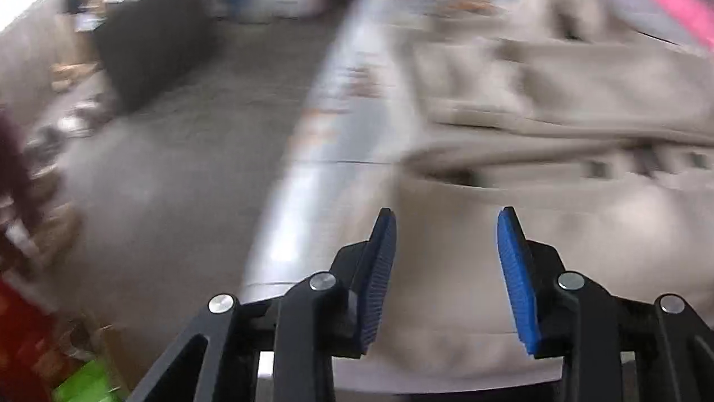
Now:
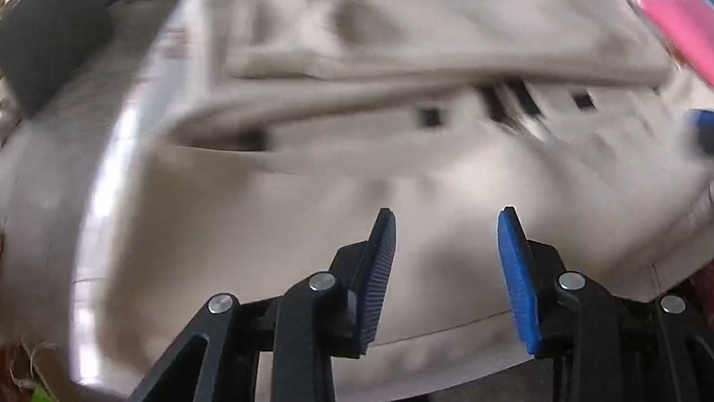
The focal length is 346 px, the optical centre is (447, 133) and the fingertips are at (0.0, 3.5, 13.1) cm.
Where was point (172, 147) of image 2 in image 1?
[410, 177]
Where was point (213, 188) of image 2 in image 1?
[446, 214]
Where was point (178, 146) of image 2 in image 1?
[415, 177]
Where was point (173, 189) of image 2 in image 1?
[415, 212]
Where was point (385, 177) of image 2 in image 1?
[577, 213]
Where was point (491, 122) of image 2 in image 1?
[639, 175]
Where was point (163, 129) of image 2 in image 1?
[394, 160]
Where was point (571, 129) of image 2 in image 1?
[691, 183]
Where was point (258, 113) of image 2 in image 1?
[472, 156]
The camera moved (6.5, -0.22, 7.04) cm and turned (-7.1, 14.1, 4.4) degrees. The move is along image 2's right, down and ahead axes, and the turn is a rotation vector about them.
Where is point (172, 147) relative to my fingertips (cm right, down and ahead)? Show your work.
Same point in image 1: (410, 177)
Lens distortion: too large to triangulate
Estimated depth: about 14.7 cm
Right of the camera: about -15.4 cm
Down from the camera: about 0.8 cm
From the fingertips = (right, down, depth) - fingertips = (-15.4, 0.8, 14.7) - (0.0, 3.5, 13.1) = (-15.4, -2.7, 1.6) cm
Would closing now pinch that exact spot? no
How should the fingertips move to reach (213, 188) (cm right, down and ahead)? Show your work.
Same point in image 1: (446, 214)
Lens distortion: too large to triangulate
Estimated depth: about 14.8 cm
Right of the camera: about -12.2 cm
Down from the camera: about 2.9 cm
From the fingertips = (right, down, depth) - fingertips = (-12.2, 2.9, 14.8) - (0.0, 3.5, 13.1) = (-12.2, -0.6, 1.7) cm
Would closing now pinch that exact spot? no
